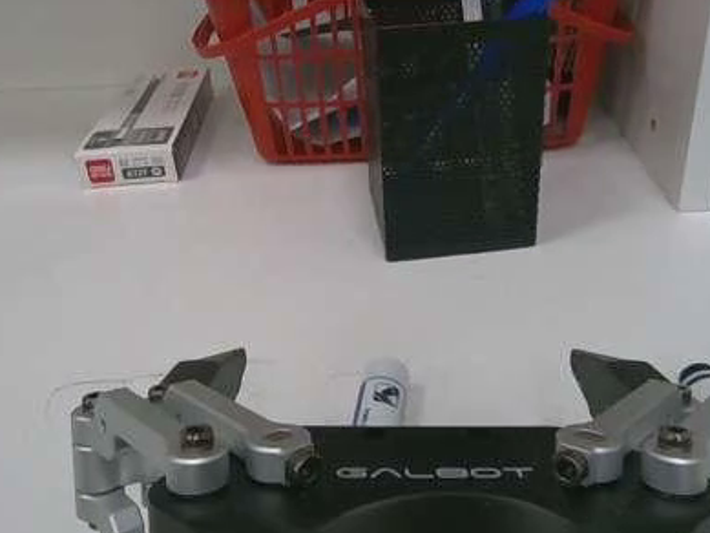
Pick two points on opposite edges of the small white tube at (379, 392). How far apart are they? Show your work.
Physical span ~ 1.6 cm
Edge pixels: (360, 389), (407, 397)
Span in pixels = sqrt((407 - 360)**2 + (397 - 389)**2) = 48 px
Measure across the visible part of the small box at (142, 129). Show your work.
Physical span ~ 7.6 cm
Edge pixels: (84, 138), (201, 122)
Span in pixels = sqrt((201 - 84)**2 + (138 - 122)**2) = 118 px
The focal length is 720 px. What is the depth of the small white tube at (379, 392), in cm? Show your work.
Distance = focal length * physical span / span in pixels = 720 * 1.6 / 48 = 24.0 cm
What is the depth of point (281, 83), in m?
0.395
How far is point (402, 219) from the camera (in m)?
0.327
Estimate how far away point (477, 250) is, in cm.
33.9
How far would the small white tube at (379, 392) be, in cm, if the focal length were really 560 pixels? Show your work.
Distance = focal length * physical span / span in pixels = 560 * 1.6 / 48 = 18.7 cm
